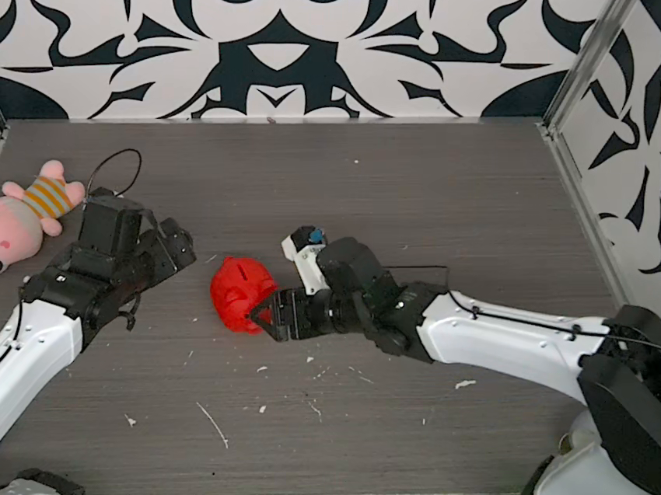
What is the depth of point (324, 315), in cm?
74.7
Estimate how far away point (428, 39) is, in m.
1.127
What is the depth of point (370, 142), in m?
1.241
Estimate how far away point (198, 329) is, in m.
0.935
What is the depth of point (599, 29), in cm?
108.6
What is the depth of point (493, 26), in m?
1.107
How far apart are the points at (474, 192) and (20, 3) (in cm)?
91.1
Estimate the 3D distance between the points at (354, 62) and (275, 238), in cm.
48.6
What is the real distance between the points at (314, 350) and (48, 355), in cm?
48.9
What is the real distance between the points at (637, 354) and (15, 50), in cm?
107.8
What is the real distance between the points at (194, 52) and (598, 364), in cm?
87.8
